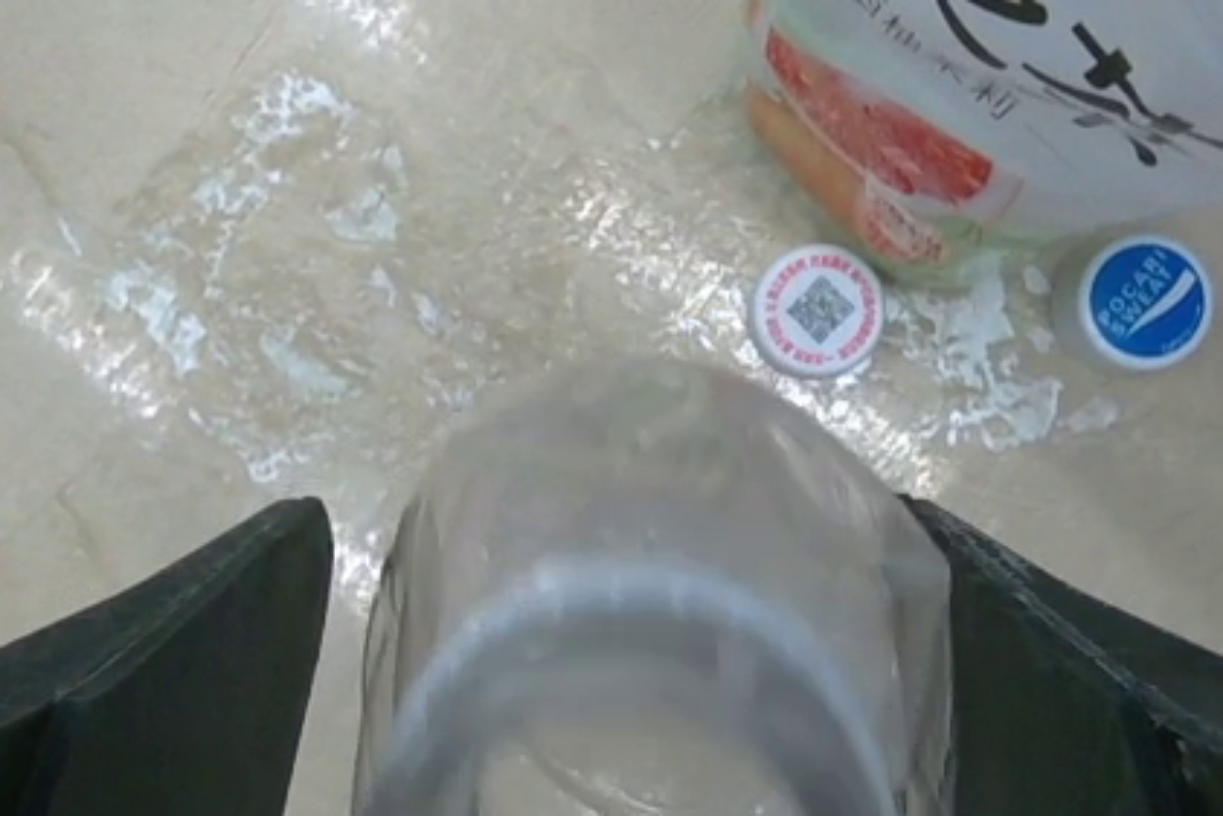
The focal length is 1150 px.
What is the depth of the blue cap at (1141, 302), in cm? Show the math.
True span ≈ 2.9 cm
Opposite edges: (1073, 302), (1212, 302)
Span in the image = 1212 - 1073 = 139 px
Distance = focal length * true span / span in the image = 1150 * 2.9 / 139 = 24.0 cm
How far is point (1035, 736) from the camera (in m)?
0.09
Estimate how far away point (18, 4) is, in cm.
27.1
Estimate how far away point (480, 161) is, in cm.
26.5
